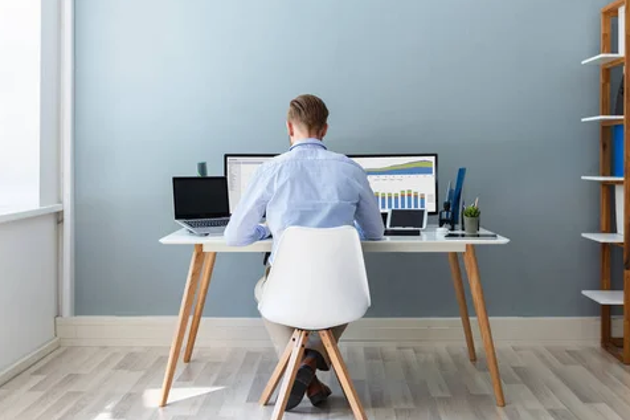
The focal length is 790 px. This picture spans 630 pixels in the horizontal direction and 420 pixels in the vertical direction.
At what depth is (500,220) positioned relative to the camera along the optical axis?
4309 millimetres

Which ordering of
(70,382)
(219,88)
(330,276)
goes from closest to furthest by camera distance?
(330,276)
(70,382)
(219,88)

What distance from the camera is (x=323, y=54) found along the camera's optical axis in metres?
4.28

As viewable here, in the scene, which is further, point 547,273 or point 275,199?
point 547,273

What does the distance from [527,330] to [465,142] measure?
42.9 inches

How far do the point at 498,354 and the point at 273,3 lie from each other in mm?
2223

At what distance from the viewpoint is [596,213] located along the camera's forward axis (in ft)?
14.1

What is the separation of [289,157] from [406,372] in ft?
4.31

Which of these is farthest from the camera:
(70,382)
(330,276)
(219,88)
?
(219,88)

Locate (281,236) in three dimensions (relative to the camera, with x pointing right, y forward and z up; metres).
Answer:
(-0.12, 2.88, -0.10)

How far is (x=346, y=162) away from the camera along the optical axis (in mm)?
3134

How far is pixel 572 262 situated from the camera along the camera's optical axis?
14.2 feet

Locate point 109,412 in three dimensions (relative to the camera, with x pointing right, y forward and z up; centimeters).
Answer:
(-83, 320, -81)

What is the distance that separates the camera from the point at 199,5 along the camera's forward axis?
4.29 meters

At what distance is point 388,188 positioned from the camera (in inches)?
154

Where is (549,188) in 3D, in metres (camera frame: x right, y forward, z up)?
(1.29, 4.29, 0.12)

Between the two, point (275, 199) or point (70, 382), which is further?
point (70, 382)

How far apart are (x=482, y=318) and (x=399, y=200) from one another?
828 millimetres

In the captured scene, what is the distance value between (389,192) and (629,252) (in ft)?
4.13

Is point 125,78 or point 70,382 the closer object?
point 70,382

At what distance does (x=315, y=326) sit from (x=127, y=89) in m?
2.02

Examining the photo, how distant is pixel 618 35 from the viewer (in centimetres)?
419

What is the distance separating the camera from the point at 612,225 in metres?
4.32
